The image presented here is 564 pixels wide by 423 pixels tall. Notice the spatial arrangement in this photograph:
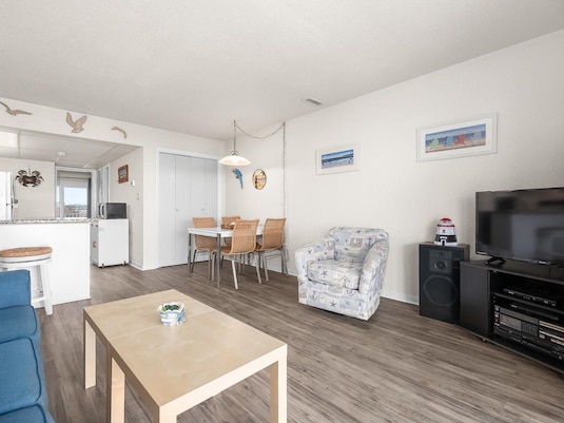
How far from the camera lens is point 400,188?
3263mm

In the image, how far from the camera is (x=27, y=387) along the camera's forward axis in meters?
0.88

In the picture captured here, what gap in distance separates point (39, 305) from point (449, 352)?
12.6 ft

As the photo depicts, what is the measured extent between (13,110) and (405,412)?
503cm

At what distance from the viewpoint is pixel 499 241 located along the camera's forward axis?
2.35 metres

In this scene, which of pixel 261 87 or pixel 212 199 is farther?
pixel 212 199

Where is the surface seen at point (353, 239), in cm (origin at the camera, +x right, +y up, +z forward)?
(81, -33, 327)

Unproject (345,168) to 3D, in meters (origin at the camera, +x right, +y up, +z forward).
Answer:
(0.82, 0.57, 3.74)

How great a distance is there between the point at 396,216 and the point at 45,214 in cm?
812

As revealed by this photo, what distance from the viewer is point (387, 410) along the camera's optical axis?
148 centimetres

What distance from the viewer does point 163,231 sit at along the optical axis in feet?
16.0

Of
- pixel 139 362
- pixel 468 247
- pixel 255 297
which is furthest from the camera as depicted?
pixel 255 297

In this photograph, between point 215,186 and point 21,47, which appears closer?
point 21,47

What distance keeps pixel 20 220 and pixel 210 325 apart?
8.63 ft

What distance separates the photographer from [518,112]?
2591 mm

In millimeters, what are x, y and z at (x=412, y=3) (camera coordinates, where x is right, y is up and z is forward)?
(904, 1453, 2023)

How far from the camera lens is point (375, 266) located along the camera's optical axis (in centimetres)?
258

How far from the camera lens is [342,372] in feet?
5.91

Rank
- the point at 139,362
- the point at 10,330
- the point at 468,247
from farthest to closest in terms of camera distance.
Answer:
the point at 468,247 → the point at 10,330 → the point at 139,362

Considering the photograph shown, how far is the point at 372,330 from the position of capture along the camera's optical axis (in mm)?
2458

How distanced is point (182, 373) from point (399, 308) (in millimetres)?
2633

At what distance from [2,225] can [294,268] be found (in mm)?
3572

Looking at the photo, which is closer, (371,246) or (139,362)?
(139,362)
